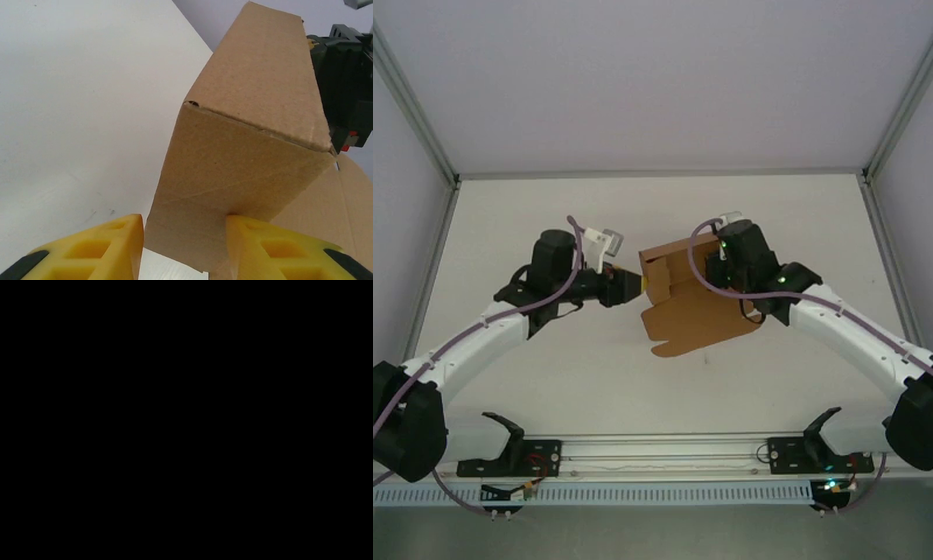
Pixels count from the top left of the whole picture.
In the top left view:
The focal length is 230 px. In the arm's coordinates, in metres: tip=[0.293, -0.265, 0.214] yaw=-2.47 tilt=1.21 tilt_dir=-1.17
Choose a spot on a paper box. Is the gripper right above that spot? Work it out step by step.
Paper box: at (250, 116)
Where the gripper would land: (172, 232)
Offset right in the picture ≈ -0.013 m (measured parallel to the ground, though from here the point appears right of the landing spot)
Offset up in the picture ≈ 0.014 m
Picture right, in the arm's axes = (cos(yaw), sin(yaw)) = (cos(-2.47), sin(-2.47)) = (-0.783, -0.622)
Picture up, in the arm's axes = (-sin(yaw), cos(yaw)) = (0.622, -0.783)
Move = offset right · picture right + offset up · picture up = -0.013 · (-0.783, -0.622) + 0.014 · (0.622, -0.783) = (0.019, -0.003) m
New position = tip + move = (0.293, -0.265) + (0.019, -0.003) = (0.312, -0.268) m
Length of the move = √(0.019² + (-0.003)²) = 0.019 m
Lined up (within 0.02 m)? 0.019 < 0.02, so yes
